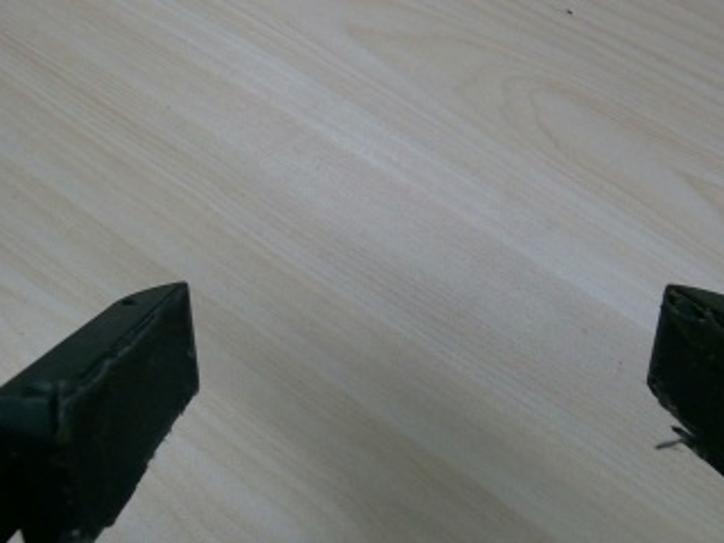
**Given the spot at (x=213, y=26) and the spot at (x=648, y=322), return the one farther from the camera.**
the spot at (x=213, y=26)

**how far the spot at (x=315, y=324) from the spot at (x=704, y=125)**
0.188 m

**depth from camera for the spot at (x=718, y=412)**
0.073 m

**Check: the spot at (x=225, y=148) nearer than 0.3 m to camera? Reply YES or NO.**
YES

